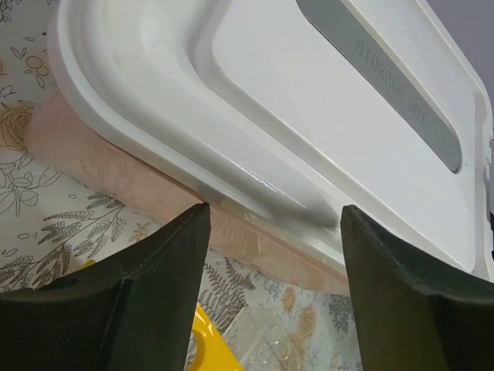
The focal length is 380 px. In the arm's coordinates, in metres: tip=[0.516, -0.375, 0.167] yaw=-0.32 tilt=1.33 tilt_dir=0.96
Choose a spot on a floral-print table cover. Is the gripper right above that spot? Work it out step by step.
Floral-print table cover: pixel (7, 224)
Where the gripper would land: (276, 210)
Error right in the image ≈ -0.050 m
Error up in the image ≈ 0.005 m (measured in the arm's xy plane; from this camera angle, the point appears below the landing spot)
Image right, in the arm's axes = (cos(yaw), sin(yaw)) = (cos(-0.32), sin(-0.32)) = (0.949, -0.315)
Image up, in the arm's axes = (-sin(yaw), cos(yaw)) = (0.315, 0.949)
Move = error right × image right + error up × image up = -0.050 × (0.949, -0.315) + 0.005 × (0.315, 0.949) = (-0.046, 0.020) m
New position = tip + move = (0.516, -0.375) + (-0.046, 0.020) = (0.470, -0.355) m
Length of the move = √((-0.046)² + 0.020²) = 0.050 m
Lined up (within 0.02 m)? 0.050 ≥ 0.02, so no
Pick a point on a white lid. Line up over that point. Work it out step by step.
White lid: pixel (210, 36)
Where the gripper would land: (276, 210)
Error right in the image ≈ -0.044 m
Error up in the image ≈ 0.052 m
Image right, in the arm's axes = (cos(yaw), sin(yaw)) = (cos(-0.32), sin(-0.32)) = (0.949, -0.315)
Image up, in the arm's axes = (-sin(yaw), cos(yaw)) = (0.315, 0.949)
Move = error right × image right + error up × image up = -0.044 × (0.949, -0.315) + 0.052 × (0.315, 0.949) = (-0.025, 0.063) m
New position = tip + move = (0.516, -0.375) + (-0.025, 0.063) = (0.491, -0.312) m
Length of the move = √((-0.025)² + 0.063²) = 0.068 m
Lined up before moving (within 0.02 m)? 0.068 ≥ 0.02, so no
